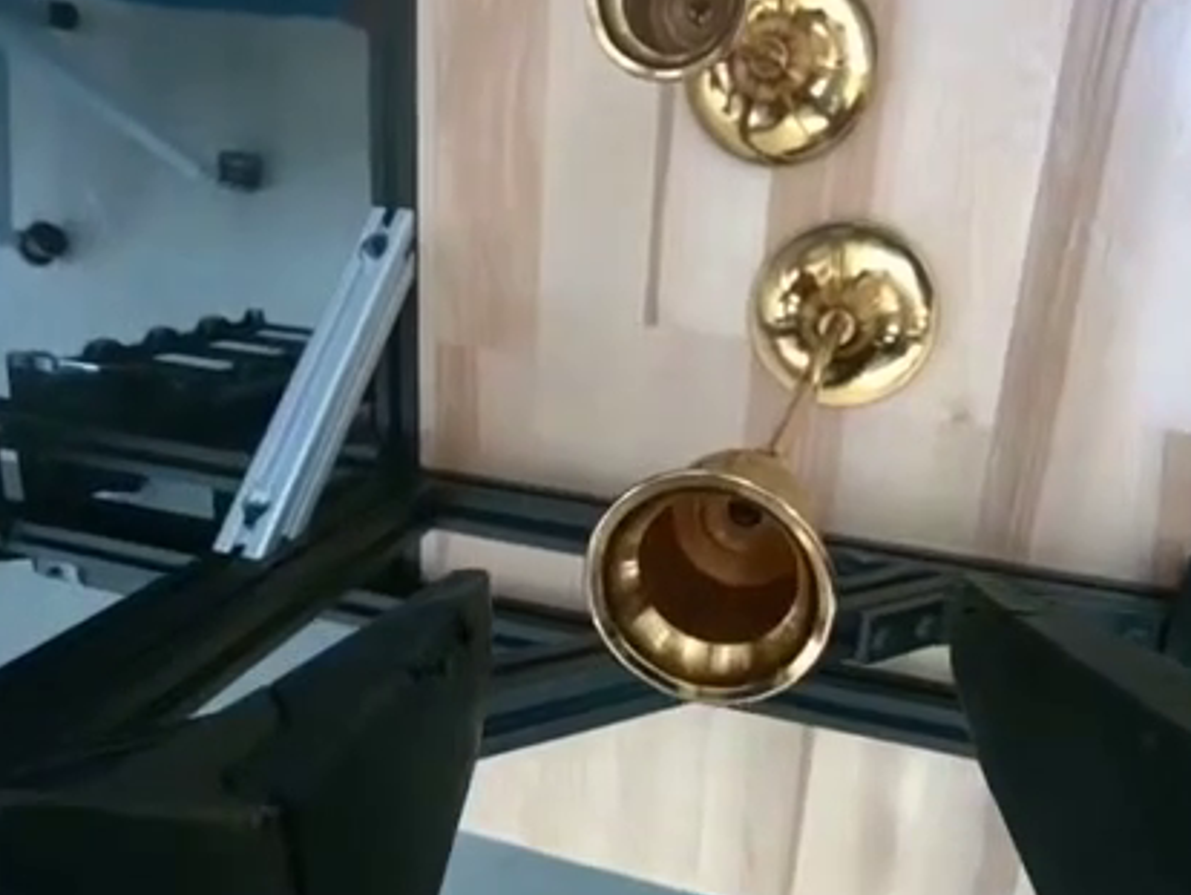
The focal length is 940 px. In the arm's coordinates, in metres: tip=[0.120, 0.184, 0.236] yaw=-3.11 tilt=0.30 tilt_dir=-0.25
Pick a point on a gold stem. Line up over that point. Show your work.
Gold stem: at (829, 329)
Where the gripper would land: (755, 552)
Gap right in the image ≈ -0.011 m (as if seen from straight overhead; perspective puts the point's pixel right of the landing spot)
Gap up in the image ≈ -0.002 m
Image right, in the arm's axes = (cos(yaw), sin(yaw)) = (cos(-3.11), sin(-3.11)) = (-1.000, -0.032)
Image up, in the arm's axes = (-sin(yaw), cos(yaw)) = (0.032, -1.000)
Move = gap right × image right + gap up × image up = -0.011 × (-1.000, -0.032) + (-0.002) × (0.032, -1.000) = (0.011, 0.002) m
New position = tip + move = (0.120, 0.184) + (0.011, 0.002) = (0.131, 0.186) m
Distance to move = √(0.011² + 0.002²) = 0.011 m
Lined up to begin with (within 0.02 m)? 0.011 < 0.02, so yes
